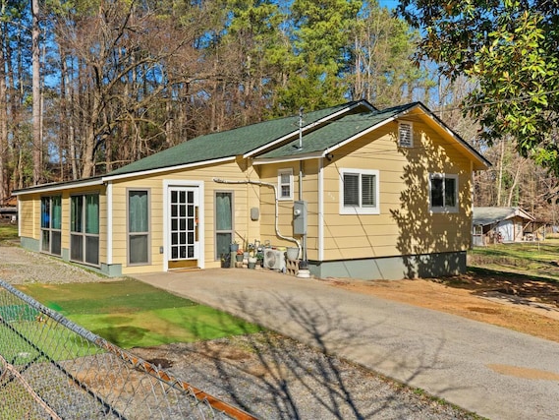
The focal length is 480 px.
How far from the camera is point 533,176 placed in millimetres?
47670

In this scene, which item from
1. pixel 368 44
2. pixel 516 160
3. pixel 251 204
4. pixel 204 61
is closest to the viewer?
pixel 251 204

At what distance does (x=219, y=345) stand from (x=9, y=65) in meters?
39.7

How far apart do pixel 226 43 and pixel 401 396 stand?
2898 cm

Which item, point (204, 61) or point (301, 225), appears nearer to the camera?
point (301, 225)

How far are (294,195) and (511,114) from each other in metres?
5.31

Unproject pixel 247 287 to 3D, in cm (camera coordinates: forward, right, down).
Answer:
(972, -66, 158)

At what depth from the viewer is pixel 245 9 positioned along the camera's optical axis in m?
32.0

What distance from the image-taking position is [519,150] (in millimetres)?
9829

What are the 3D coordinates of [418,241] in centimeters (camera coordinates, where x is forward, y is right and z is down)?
(1387, 398, 90)

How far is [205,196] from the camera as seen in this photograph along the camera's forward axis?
490 inches

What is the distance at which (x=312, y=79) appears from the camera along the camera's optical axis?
2755 centimetres

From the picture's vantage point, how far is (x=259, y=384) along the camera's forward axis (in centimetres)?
466

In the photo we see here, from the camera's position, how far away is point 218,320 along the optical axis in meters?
7.23

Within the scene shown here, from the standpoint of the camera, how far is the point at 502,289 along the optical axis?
12.8 metres

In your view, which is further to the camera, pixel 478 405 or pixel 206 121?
pixel 206 121

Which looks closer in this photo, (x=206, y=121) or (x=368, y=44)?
(x=206, y=121)

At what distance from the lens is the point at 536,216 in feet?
160

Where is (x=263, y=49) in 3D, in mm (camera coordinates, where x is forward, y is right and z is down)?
(31547, -1041, -10545)

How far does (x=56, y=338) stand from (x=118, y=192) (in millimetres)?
5639

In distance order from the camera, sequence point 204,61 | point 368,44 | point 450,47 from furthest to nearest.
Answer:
point 368,44, point 204,61, point 450,47

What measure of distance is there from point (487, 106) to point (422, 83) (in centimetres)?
2594

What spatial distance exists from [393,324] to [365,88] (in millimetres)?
29170
